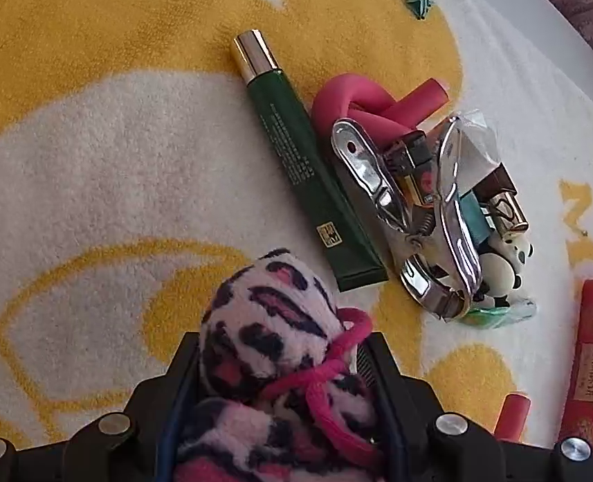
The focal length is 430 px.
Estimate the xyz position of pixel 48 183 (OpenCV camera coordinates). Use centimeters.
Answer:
(-9.5, -2.2, 14.3)

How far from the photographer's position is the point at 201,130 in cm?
17.5

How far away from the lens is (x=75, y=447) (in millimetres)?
67

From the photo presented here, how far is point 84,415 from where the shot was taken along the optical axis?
0.449ft

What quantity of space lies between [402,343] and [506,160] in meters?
0.162

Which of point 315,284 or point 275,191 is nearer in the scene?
point 315,284

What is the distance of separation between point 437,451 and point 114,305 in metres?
0.124

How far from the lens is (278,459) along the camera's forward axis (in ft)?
0.256

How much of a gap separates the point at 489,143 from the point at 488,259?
7.0 cm

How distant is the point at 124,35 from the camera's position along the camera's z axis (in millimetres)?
163

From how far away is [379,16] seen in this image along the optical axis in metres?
0.238

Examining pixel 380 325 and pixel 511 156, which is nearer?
pixel 380 325

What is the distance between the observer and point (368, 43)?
9.03 inches

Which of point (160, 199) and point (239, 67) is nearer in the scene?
point (160, 199)

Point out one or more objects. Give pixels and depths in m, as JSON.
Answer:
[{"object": "pink leopard-print plush pouch", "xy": [270, 444], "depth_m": 0.080}, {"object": "green tube", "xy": [298, 154], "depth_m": 0.179}]

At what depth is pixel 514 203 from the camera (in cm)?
22.6

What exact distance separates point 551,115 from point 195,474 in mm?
391

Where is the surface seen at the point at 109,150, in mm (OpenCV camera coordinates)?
(-75, -36, 156)
